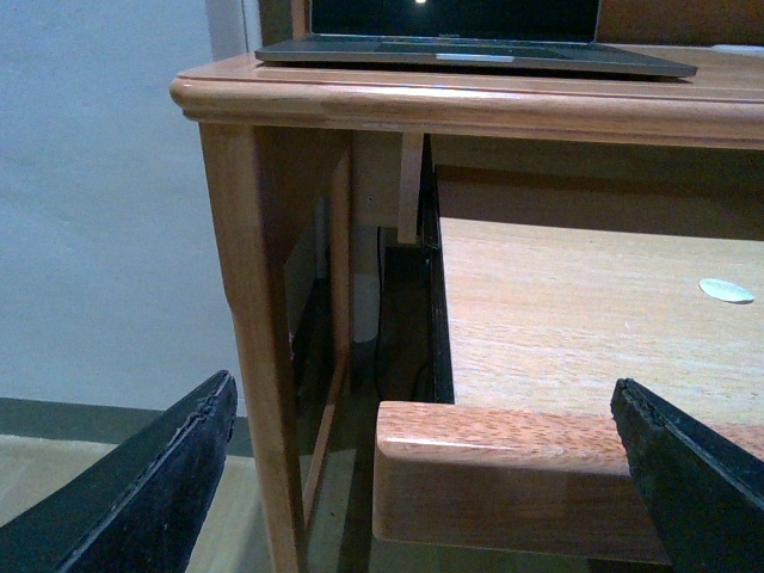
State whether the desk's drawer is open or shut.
Open
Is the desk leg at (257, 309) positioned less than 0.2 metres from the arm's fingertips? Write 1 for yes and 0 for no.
0
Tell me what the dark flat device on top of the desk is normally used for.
Computing tasks
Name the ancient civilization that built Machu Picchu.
The Inca civilization built Machu Picchu.
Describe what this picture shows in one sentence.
A wooden desk with a laptop on top and a pulled-out drawer holding a small pale oval object stands by a light wall, with dark gripper fingers at the lower edges.
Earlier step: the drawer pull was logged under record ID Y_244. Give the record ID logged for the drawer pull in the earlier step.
Y_244
